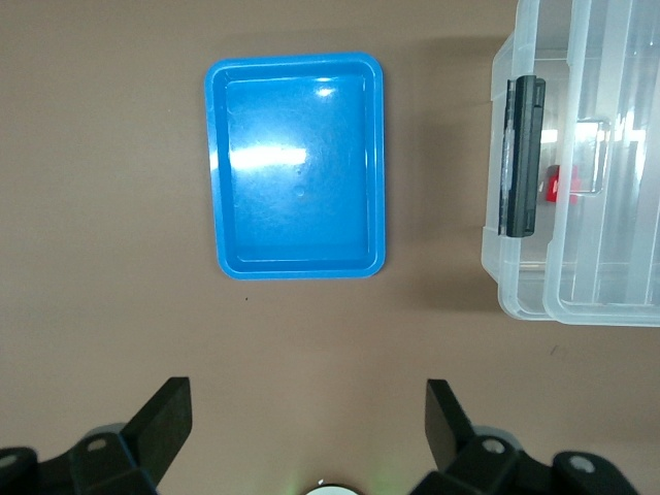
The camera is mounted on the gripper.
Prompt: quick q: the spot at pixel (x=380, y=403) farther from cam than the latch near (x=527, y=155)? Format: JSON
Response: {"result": true}

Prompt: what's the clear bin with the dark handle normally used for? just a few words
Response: storing and organizing things

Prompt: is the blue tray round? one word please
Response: no

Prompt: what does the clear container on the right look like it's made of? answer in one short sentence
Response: it seems to be made of see-through plastic.

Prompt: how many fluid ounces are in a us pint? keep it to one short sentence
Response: there are 16 us fluid ounces in a us pint.

